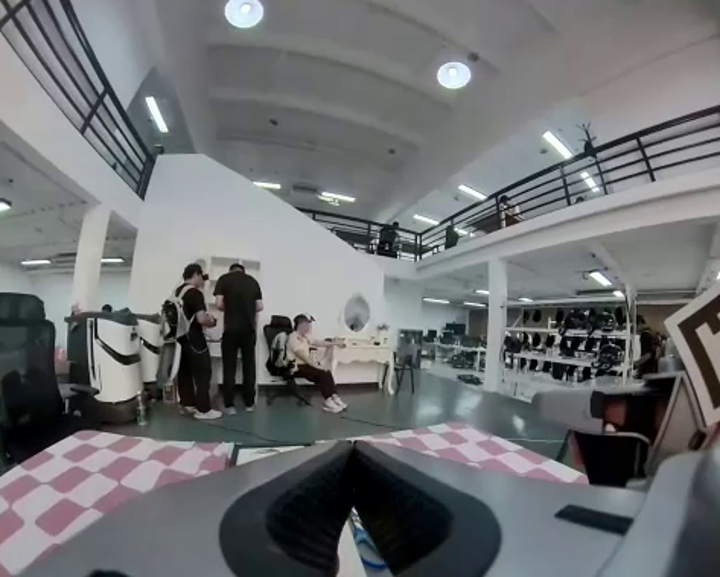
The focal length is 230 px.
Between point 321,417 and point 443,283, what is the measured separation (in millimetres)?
5011

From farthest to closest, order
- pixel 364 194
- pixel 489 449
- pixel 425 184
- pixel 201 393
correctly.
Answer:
pixel 364 194
pixel 425 184
pixel 201 393
pixel 489 449

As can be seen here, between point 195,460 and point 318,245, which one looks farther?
point 318,245

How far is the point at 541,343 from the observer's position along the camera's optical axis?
3.346 metres

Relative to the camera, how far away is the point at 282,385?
3.044 m

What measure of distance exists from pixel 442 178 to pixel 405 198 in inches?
58.45

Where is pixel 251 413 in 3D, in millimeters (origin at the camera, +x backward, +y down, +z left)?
(-2135, 1339, 1190)

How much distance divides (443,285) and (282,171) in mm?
6008

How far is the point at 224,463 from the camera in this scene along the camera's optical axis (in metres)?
0.359

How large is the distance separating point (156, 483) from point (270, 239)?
337.1cm

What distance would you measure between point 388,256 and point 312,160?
3749mm

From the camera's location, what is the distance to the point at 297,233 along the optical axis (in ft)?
11.382

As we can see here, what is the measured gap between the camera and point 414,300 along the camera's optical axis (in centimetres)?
662.6

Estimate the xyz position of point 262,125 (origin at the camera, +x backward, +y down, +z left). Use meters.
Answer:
(-5.207, -4.264, 2.402)

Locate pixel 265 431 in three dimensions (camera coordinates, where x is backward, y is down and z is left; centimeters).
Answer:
(-177.0, 130.0, 87.5)

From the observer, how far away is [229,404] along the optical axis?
208.0 cm

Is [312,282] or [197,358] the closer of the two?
[197,358]

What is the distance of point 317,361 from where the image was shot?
2.769 meters

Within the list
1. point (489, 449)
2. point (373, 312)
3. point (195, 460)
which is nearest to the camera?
point (195, 460)

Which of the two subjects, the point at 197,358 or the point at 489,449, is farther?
the point at 197,358

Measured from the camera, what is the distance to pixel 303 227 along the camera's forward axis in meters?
3.526

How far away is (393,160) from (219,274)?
18.917 feet

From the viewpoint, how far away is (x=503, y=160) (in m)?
4.920
